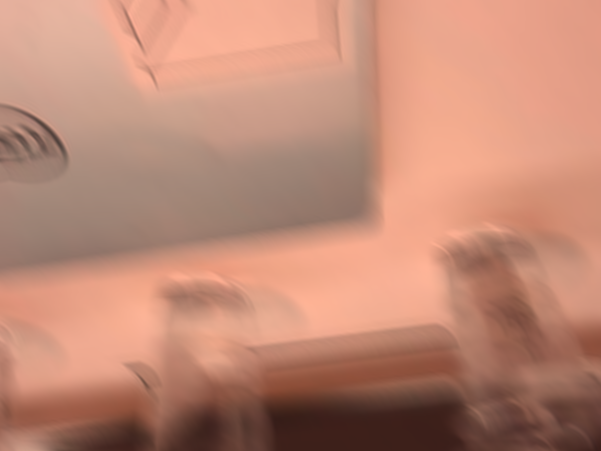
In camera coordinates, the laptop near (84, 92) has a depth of twenty-seven centimetres.
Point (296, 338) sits fifty-six centimetres from the camera.
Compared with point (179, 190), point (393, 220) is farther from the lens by eight centimetres.
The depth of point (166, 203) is thirty-four centimetres.
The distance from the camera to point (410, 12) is twenty-eight centimetres.
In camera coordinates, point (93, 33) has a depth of twenty-five centimetres.
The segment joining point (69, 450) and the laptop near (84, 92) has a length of fifty-three centimetres.
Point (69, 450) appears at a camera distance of sixty-nine centimetres.
